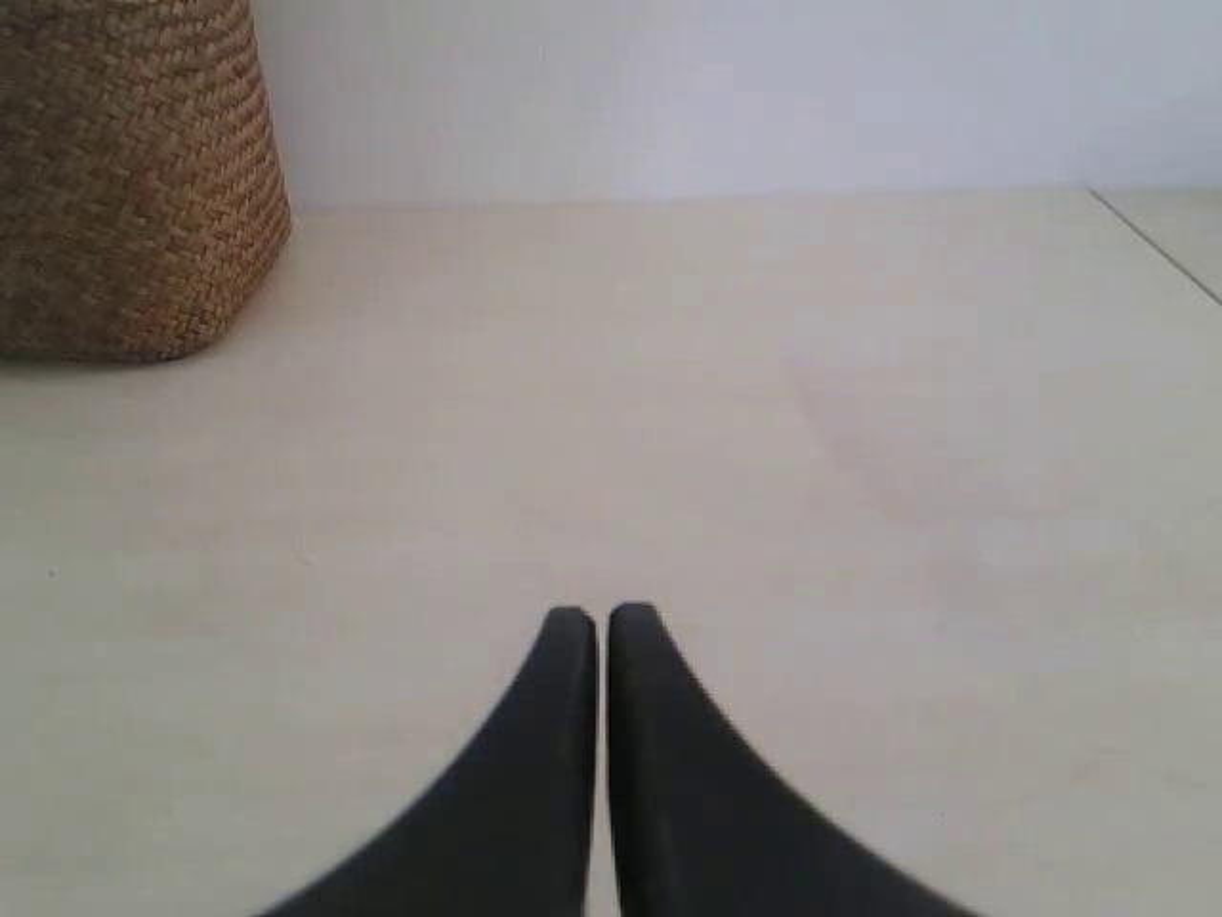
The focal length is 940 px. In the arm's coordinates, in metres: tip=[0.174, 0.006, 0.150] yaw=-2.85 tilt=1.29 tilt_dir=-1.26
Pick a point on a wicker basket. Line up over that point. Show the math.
Wicker basket: at (134, 182)
Spot straight below the gripper: below the picture
Error right in the picture ≈ -0.217 m
Error up in the picture ≈ 0.335 m
Picture right, in the arm's axes = (cos(yaw), sin(yaw)) = (cos(-2.85), sin(-2.85)) = (-0.958, -0.287)
Picture up, in the arm's axes = (-sin(yaw), cos(yaw)) = (0.287, -0.958)
Move = error right × picture right + error up × picture up = -0.217 × (-0.958, -0.287) + 0.335 × (0.287, -0.958) = (0.304, -0.259) m
Target = tip + move = (0.174, 0.006) + (0.304, -0.259) = (0.478, -0.253) m
Distance to move = √(0.304² + (-0.259)²) = 0.399 m
Lined up before the move (within 0.02 m)? 0.399 ≥ 0.02, so no
